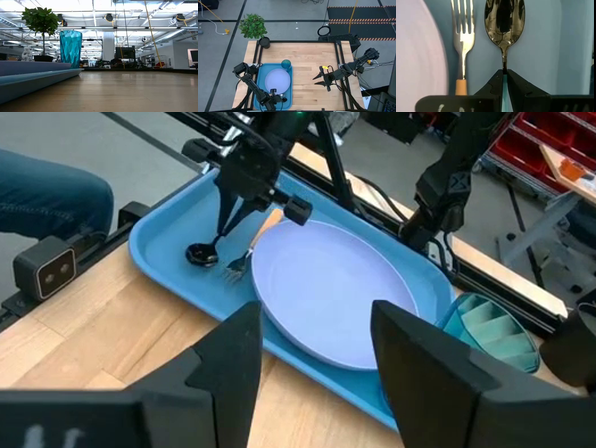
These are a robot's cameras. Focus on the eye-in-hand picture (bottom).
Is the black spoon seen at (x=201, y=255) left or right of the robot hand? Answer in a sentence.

Relative to my fingers, the black spoon seen at (x=201, y=255) is on my left.

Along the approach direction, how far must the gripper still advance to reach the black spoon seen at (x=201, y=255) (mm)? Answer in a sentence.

Only counting the approach direction, the black spoon seen at (x=201, y=255) is forward of the fingertip plane by 340 mm.

